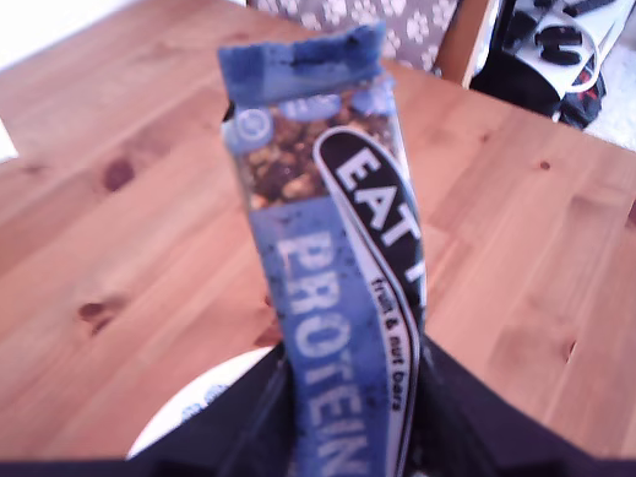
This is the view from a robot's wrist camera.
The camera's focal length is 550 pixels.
**Along the optical axis, what's the offset from the snackbar located at (327, 276) to point (522, 210)?**
Depth difference is 14.1 inches.

**Point (525, 182) vs point (614, 123), which is nearer the lens?**
Closer: point (525, 182)

**Estimate how far from the lens point (205, 231) is.**
The depth is 17.8 inches.

**Find the distance between point (357, 37) and the camera.**
Point (357, 37) sits about 4.4 inches away.

